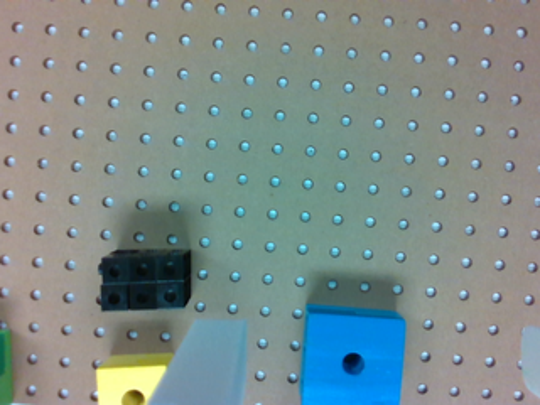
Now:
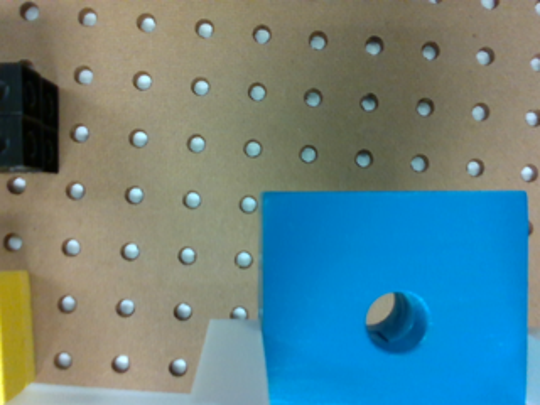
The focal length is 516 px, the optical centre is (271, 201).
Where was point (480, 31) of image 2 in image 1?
[432, 212]
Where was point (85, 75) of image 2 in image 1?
[204, 240]
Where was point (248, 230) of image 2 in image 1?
[298, 328]
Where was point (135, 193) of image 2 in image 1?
[233, 306]
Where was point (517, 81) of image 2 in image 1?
[455, 241]
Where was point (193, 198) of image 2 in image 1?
[265, 309]
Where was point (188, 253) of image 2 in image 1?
[262, 341]
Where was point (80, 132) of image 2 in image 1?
[202, 273]
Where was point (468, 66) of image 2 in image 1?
[425, 233]
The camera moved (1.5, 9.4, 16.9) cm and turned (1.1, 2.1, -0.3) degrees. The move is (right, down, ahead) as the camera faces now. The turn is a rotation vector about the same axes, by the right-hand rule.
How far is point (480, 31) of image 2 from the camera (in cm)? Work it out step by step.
In image 1: (432, 212)
Lens distortion: small
With the camera's turn undone = (432, 212) rotated by (-1.1, -2.1, 0.3) degrees = (411, 223)
Disparity in y = 223 − 31 = 192 px
Pixels from centre = 223 − 201 = 22 px
Depth = (focal length × move down − pixels from centre × move ahead) ÷ disparity = (516 × 9.4 − 22 × 16.9) ÷ 192 = (4850.4 − 371.8) ÷ 192 = 4478.6 ÷ 192 = 23.3 cm
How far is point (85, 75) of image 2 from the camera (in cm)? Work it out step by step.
In image 1: (204, 240)
Lens distortion: small
With the camera's turn undone = (204, 240) rotated by (-1.1, -2.1, 0.3) degrees = (184, 250)
Disparity in y = 250 − 75 = 175 px
Pixels from centre = 250 − 201 = 49 px
Depth = (focal length × move down − pixels from centre × move ahead) ÷ disparity = (516 × 9.4 − 49 × 16.9) ÷ 175 = (4850.4 − 828.1) ÷ 175 = 4022.3 ÷ 175 = 23.0 cm
